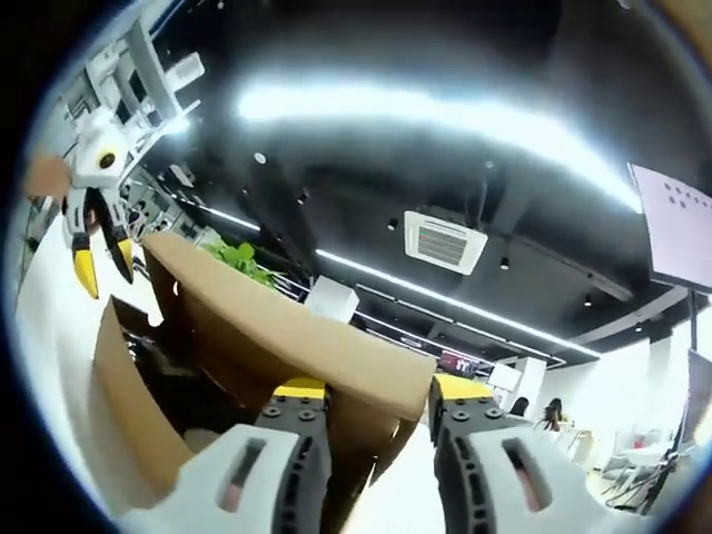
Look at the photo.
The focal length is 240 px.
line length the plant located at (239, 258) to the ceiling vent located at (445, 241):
233 cm.
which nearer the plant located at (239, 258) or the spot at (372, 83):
The plant located at (239, 258).
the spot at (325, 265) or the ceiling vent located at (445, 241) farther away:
The spot at (325, 265).
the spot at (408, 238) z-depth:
287 cm.
